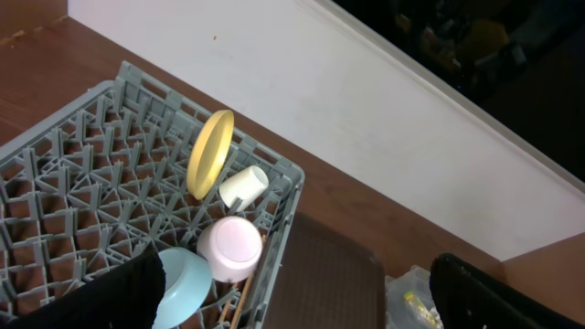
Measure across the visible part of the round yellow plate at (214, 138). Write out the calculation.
Physical span ≈ 17.2 cm
Opposite edges: (194, 197), (223, 110)
Apparent span = √((223 − 194)² + (197 − 110)²) = 92 px
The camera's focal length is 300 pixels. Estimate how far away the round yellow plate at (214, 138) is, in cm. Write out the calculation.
Distance = focal length × physical span / apparent span = 300 × 17.2 / 92 = 56.1 cm
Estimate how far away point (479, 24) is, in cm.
72.6
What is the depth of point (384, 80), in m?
0.725
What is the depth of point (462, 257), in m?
1.011
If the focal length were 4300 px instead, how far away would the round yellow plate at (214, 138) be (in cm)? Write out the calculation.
Distance = focal length × physical span / apparent span = 4300 × 17.2 / 92 = 803.9 cm
